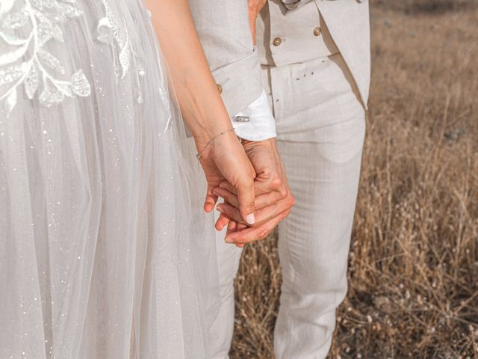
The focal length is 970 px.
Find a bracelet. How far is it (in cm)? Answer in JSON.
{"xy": [212, 142], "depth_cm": 120.7}
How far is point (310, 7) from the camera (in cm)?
141.0
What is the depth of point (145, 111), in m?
1.134
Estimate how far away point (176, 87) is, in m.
1.196
